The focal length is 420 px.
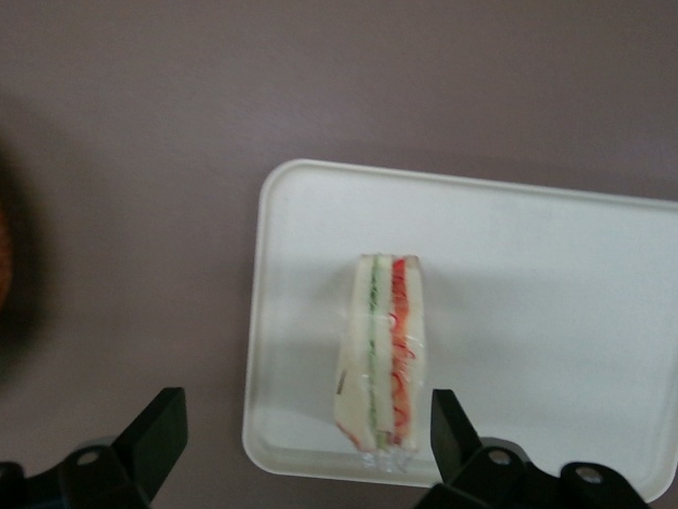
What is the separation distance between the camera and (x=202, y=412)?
0.36 meters

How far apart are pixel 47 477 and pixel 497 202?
1.048ft

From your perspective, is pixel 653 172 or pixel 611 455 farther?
pixel 611 455

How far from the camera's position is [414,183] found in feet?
1.08

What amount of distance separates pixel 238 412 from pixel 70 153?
25.1 centimetres

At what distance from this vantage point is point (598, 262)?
1.117 ft

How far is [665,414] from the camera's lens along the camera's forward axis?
35.9cm

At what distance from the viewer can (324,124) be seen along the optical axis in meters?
0.33

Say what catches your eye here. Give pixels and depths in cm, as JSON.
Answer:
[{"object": "sandwich", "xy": [382, 357], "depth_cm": 27.9}, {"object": "tray", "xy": [555, 277], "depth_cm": 34.2}]

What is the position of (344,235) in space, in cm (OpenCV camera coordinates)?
(0.5, -1.5, 33.5)

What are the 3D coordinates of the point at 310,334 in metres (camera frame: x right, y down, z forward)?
(-0.024, 0.066, 0.347)

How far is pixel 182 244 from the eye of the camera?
0.34m

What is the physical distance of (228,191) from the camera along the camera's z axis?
1.095 feet

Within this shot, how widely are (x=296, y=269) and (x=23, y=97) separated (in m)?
0.25

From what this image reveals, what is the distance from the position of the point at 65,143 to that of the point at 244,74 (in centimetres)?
15.1

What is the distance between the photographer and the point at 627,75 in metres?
0.32
